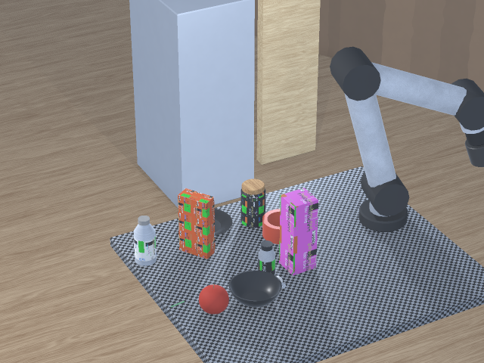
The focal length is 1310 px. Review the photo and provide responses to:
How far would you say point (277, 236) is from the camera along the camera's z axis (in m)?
3.486

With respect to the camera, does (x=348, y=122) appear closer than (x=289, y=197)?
No

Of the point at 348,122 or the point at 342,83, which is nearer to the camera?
the point at 342,83

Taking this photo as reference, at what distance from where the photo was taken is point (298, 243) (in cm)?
333.1

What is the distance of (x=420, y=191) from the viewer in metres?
5.141

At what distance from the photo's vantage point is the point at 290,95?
521.6cm

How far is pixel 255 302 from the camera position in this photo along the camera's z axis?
3.212 metres

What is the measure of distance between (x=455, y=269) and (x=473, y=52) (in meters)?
2.489

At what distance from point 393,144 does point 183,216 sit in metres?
2.215

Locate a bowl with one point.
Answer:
(255,287)

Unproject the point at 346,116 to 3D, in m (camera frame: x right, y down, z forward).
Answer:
(0.455, -0.284, 5.677)

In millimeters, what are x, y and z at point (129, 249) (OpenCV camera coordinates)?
(-299, 180, 3480)

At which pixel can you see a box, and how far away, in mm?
[197,223], 3397 mm

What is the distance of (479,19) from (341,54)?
243.6cm

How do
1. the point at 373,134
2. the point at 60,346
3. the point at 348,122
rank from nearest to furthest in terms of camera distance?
the point at 373,134 < the point at 60,346 < the point at 348,122

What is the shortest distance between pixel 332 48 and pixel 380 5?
369 millimetres

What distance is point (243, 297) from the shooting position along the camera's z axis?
10.782ft

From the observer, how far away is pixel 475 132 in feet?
11.486

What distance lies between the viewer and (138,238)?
3.374 metres
